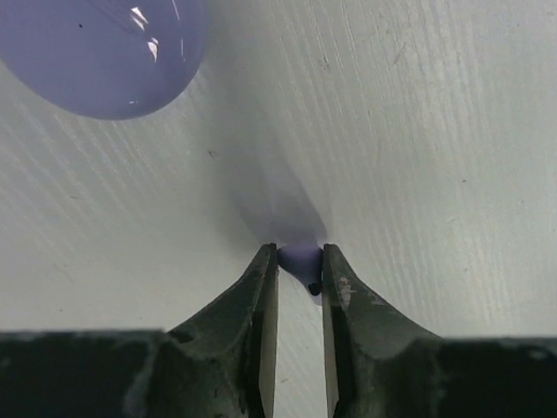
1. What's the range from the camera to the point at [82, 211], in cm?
approx. 14.0cm
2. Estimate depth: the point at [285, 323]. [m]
approx. 0.174m
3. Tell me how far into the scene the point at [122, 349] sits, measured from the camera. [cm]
approx. 3.5cm
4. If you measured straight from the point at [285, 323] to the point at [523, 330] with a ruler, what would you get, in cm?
approx. 10.6cm
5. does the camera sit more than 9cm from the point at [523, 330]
yes
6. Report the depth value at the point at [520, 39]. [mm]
approx. 109mm
